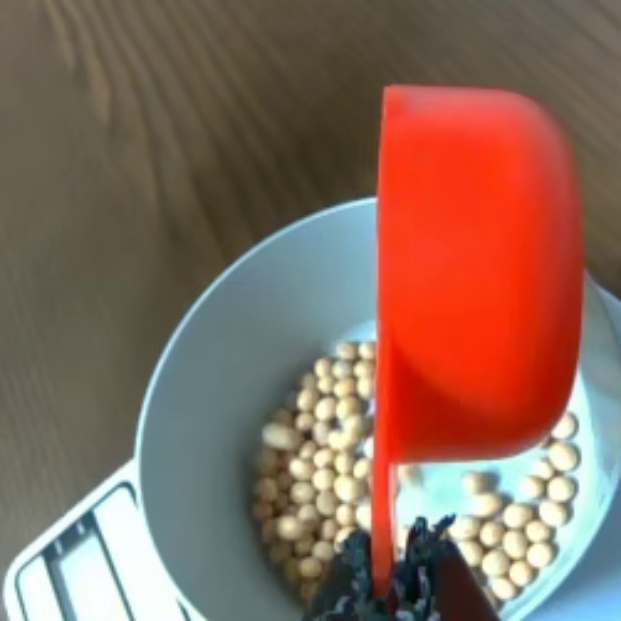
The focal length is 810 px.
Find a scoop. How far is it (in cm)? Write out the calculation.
Pixel: (476, 196)
Opposite edges: (380, 340), (577, 344)
Size in the image = sqrt((577 - 380)**2 + (344 - 340)**2) = 197 px
Physical size ~ 2.9 cm
Depth = focal length * physical size / size in the image = 810 * 2.9 / 197 = 11.9 cm
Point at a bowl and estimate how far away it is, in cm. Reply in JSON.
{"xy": [290, 303], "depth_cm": 23.0}
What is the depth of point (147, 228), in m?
0.363
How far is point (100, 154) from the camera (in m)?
0.400
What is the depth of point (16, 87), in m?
0.453
